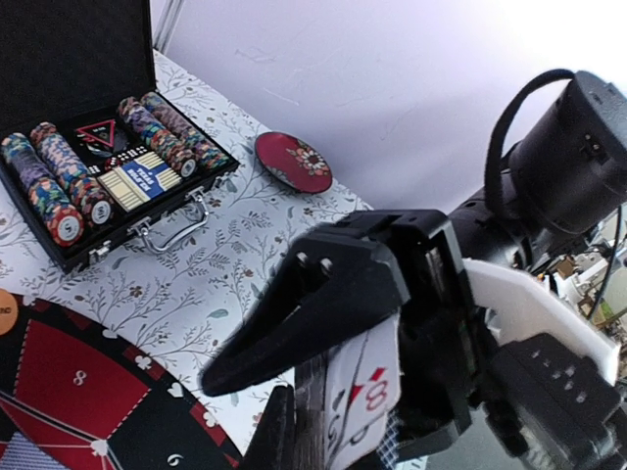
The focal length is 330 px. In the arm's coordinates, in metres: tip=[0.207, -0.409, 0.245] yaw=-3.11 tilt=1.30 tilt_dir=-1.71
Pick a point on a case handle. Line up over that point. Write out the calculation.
Case handle: pixel (142, 229)
Spot straight below the gripper: (171, 451)
Error right in the picture ≈ -0.089 m
Error up in the picture ≈ 0.211 m
Picture right, in the arm's axes = (cos(yaw), sin(yaw)) = (cos(-3.11), sin(-3.11)) = (-1.000, -0.032)
Picture up, in the arm's axes = (-sin(yaw), cos(yaw)) = (0.032, -1.000)
Move = error right × picture right + error up × picture up = -0.089 × (-1.000, -0.032) + 0.211 × (0.032, -1.000) = (0.096, -0.208) m
Goal = tip + move = (0.207, -0.409) + (0.096, -0.208) = (0.303, -0.617) m
Distance to move = √(0.096² + (-0.208)²) = 0.229 m
Lined up before the move (within 0.02 m)? 0.229 ≥ 0.02, so no
